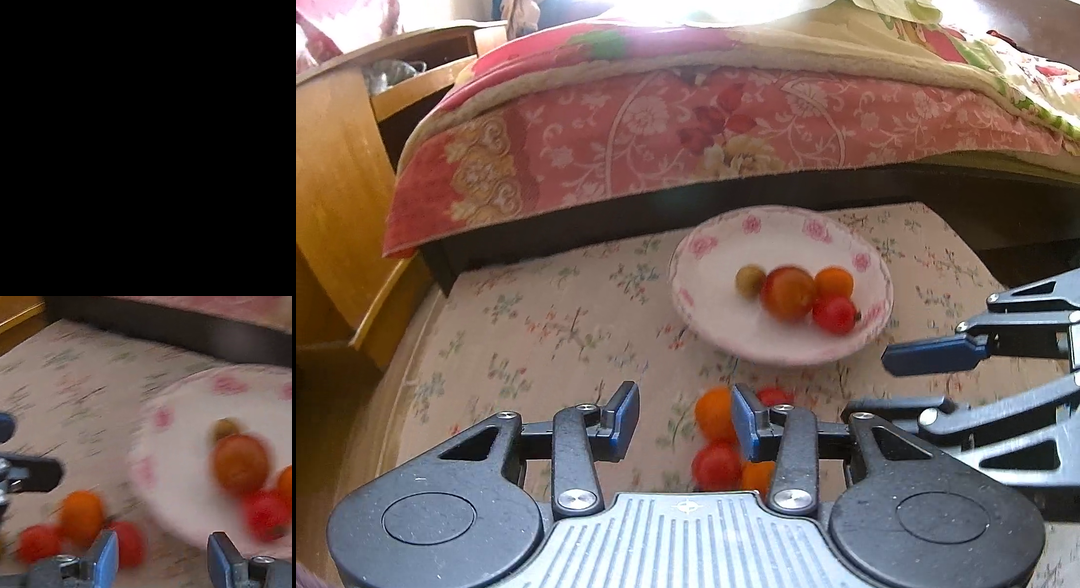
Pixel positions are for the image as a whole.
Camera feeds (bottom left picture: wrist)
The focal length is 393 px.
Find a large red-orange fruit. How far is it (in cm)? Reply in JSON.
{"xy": [240, 464], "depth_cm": 24.5}
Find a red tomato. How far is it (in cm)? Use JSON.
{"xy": [267, 516], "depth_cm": 22.3}
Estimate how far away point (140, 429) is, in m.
0.288
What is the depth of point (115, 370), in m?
0.401
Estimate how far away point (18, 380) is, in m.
0.403
